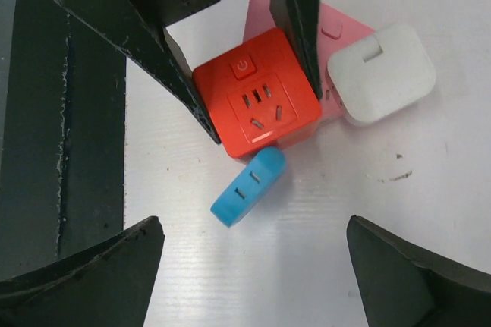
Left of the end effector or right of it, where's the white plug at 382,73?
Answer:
Right
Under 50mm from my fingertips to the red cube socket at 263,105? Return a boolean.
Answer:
False
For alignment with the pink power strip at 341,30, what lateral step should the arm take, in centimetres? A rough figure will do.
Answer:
Right: 6cm
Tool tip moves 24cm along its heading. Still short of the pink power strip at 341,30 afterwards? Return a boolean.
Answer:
False
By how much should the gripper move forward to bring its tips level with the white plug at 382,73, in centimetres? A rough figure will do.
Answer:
12cm
